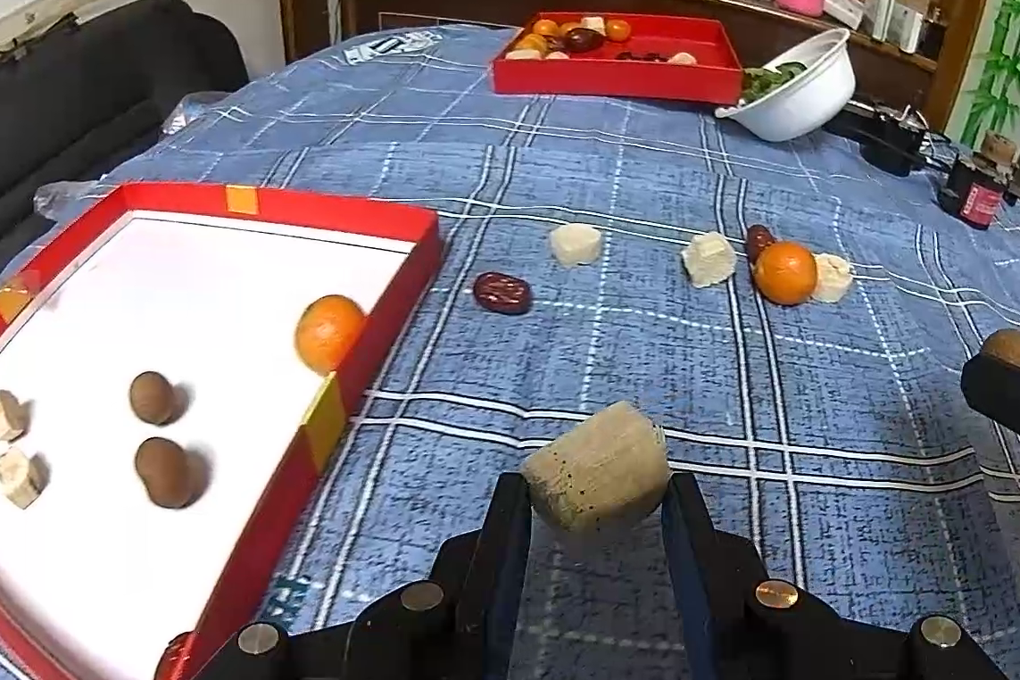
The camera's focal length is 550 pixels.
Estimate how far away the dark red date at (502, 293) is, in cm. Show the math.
Physical span ≈ 2.9 cm
Edges: (472, 284), (532, 303)
Span in pixels = √((532 − 472)² + (303 − 284)²) = 63 px
Distance = focal length × physical span ÷ span in pixels = 550 × 2.9 ÷ 63 = 25.3 cm
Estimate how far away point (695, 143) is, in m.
0.431
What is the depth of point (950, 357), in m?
0.266
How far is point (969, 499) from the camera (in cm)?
19.5
